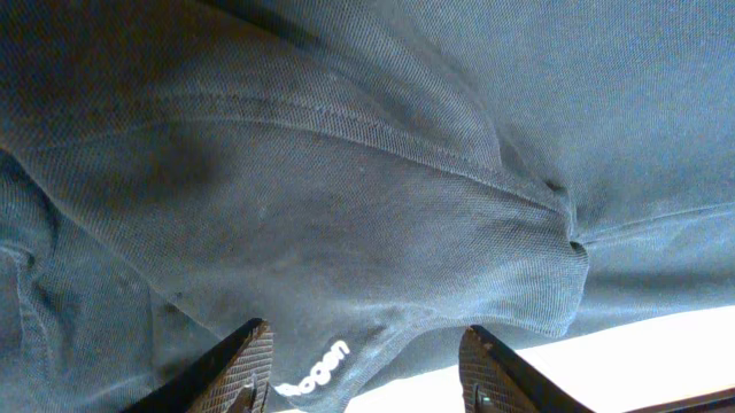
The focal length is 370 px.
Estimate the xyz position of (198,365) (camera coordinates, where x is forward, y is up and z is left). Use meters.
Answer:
(0.067, -0.029, 0.031)

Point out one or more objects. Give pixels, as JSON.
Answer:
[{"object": "small white printed logo", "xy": [312, 379]}]

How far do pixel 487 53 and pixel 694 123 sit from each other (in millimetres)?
110

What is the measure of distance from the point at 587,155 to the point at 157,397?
7.00 inches

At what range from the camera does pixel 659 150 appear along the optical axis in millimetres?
171

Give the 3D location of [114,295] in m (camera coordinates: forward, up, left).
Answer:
(0.153, -0.036, 0.106)

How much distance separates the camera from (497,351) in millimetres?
76

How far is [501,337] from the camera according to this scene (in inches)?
9.06

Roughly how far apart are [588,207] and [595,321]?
0.295ft

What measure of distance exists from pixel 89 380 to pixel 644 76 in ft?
0.90

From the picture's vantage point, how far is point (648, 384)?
0.31 meters

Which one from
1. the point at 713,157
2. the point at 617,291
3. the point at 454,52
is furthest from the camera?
the point at 617,291

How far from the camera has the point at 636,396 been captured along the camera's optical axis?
315mm

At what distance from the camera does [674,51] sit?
0.475ft

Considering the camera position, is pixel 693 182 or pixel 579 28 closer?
pixel 579 28

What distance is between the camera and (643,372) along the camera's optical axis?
0.29 m

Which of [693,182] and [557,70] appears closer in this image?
[557,70]

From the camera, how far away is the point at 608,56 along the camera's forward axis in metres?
0.14
